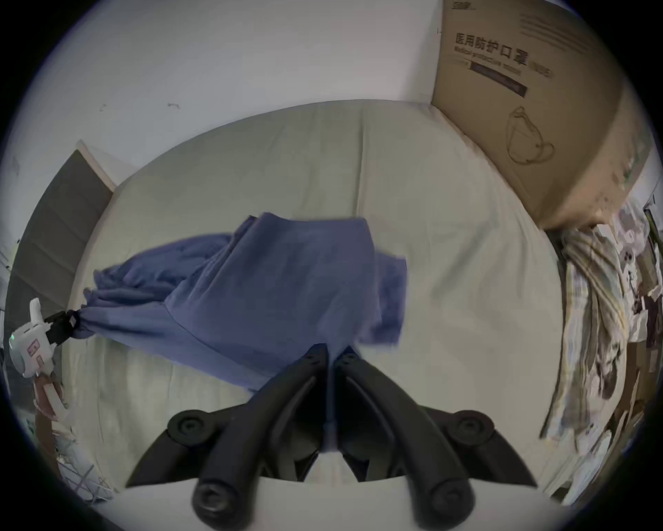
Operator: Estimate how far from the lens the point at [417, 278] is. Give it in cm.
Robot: 21.1cm
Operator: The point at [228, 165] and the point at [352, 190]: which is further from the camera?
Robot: The point at [228, 165]
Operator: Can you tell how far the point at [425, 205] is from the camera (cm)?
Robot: 26.0cm
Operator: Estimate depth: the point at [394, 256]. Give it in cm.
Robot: 22.2cm
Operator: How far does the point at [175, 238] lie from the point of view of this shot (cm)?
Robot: 27.5cm
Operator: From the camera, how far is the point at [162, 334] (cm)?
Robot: 16.9cm
